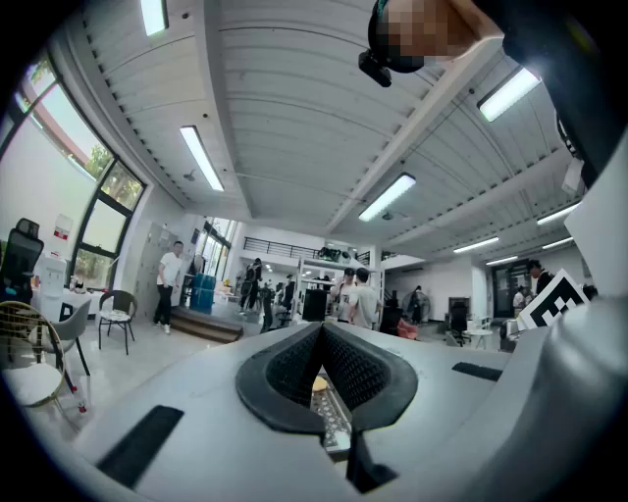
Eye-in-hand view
depth reading for pixel (435,283)	5.0 metres
depth margin pixel (286,252) over pixel (342,129)	5.3 metres
farther one between pixel (314,115) and pixel (375,190)	pixel (375,190)
